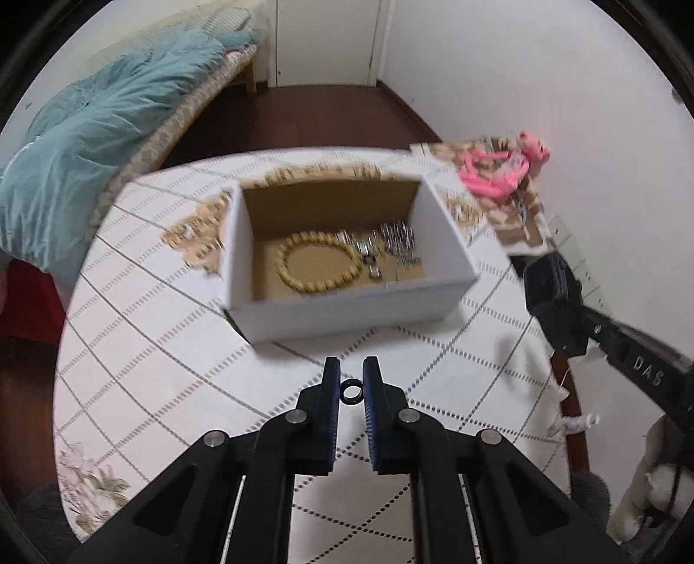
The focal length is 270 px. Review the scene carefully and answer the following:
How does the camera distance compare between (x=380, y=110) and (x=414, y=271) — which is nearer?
(x=414, y=271)

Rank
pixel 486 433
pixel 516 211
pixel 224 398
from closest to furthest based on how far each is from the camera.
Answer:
pixel 486 433 < pixel 224 398 < pixel 516 211

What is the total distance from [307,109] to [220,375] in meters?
1.804

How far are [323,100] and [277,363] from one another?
79.16 inches

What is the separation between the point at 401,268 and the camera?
0.266 meters

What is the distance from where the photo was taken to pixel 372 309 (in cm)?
19.4

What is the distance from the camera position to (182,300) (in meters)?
0.224

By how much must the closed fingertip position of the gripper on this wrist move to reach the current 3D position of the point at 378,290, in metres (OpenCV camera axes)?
(0.019, -0.038, 0.038)

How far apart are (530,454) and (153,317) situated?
39.3 cm

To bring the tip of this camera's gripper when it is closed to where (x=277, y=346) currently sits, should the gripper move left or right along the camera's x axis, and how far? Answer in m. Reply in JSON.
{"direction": "left", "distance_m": 0.059}

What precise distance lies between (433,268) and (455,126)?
1221mm

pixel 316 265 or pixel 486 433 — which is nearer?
pixel 486 433

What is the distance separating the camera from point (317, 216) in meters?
0.257

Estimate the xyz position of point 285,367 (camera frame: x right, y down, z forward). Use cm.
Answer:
(-5.2, 5.9, 20.7)

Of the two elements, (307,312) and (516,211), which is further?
(516,211)

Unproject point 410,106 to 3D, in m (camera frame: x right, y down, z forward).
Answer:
(0.413, -1.273, 1.442)

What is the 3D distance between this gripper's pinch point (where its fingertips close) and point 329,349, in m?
0.090

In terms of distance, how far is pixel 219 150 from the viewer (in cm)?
111.9

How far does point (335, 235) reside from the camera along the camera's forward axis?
0.902 ft

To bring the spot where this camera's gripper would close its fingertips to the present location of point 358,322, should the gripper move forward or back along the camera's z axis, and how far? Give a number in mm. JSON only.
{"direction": "forward", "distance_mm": 80}

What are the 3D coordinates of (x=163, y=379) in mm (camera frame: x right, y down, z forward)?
(-164, 75, 185)

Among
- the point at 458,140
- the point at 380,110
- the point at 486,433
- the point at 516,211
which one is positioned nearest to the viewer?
the point at 486,433

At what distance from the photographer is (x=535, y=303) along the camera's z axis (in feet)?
0.447

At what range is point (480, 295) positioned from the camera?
0.261m

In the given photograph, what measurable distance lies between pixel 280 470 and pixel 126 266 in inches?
12.55

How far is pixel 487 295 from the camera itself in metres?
0.263

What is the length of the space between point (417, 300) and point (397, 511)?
6.69 inches
